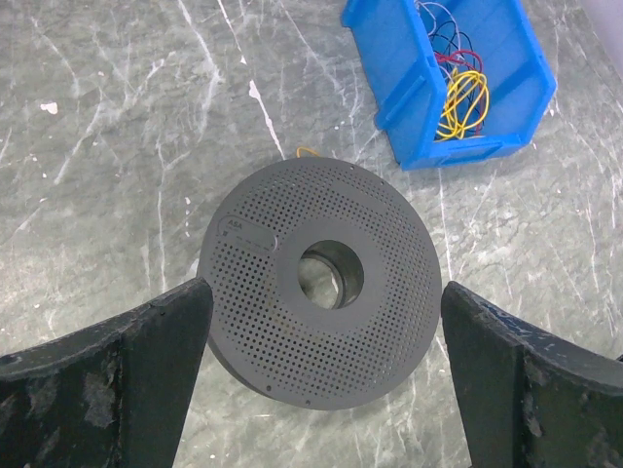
**How far the fingers are from the spool near (253, 293)? Tell me briefly.**
My estimate: 16.6 cm.

**Give a pixel on the bin, and its distance along the optical axis in centimetres.**
(399, 82), 40.5 cm

